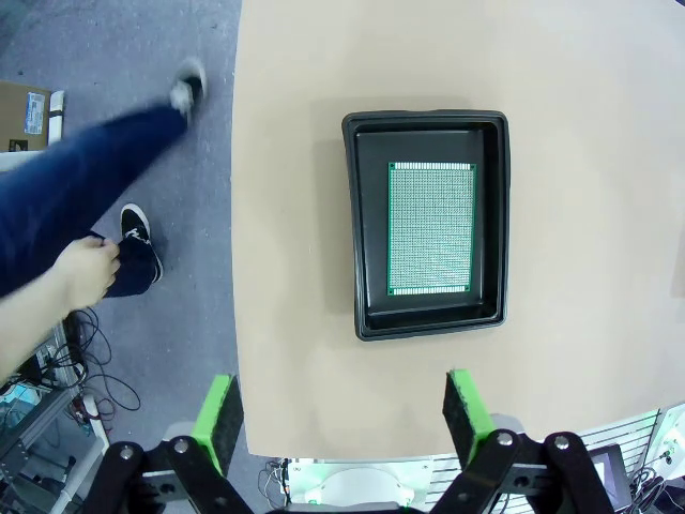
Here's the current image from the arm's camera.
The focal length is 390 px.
The camera depth at the surface at (410, 57) is 0.299 meters.
The camera depth at the surface at (580, 469) is 0.077 meters.
The camera depth at the surface at (561, 51) is 0.298 meters.
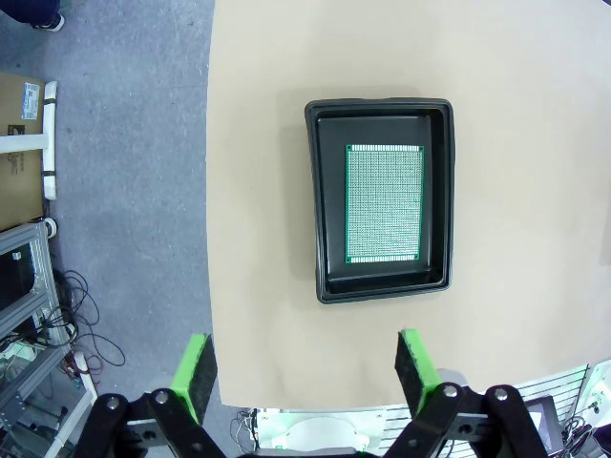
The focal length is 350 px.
The camera depth at the surface at (541, 164) is 0.334 meters.
The camera depth at the surface at (478, 374) is 0.403 meters.
The camera depth at the surface at (259, 107) is 0.309 meters.
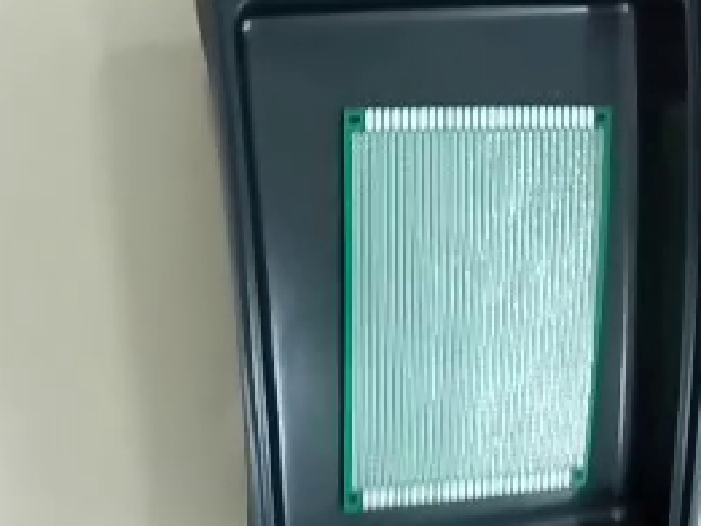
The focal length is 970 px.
The camera depth at the surface at (568, 342) is 0.290 meters.
The camera depth at the surface at (146, 63) is 0.245 meters.
The camera depth at the surface at (409, 79) is 0.260 meters.
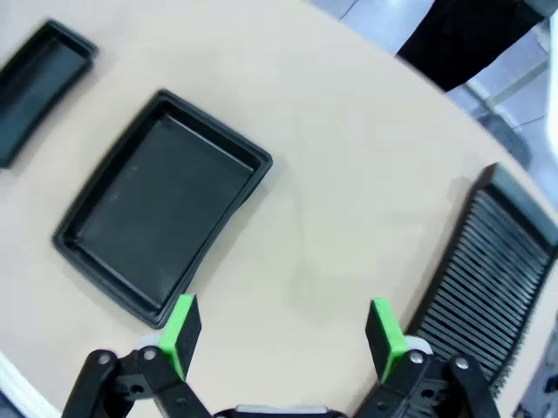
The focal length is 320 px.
The camera depth at the surface at (139, 221) is 0.286 meters.
The camera depth at the surface at (99, 212) is 0.280 meters.
The camera depth at the surface at (458, 206) is 0.334 meters.
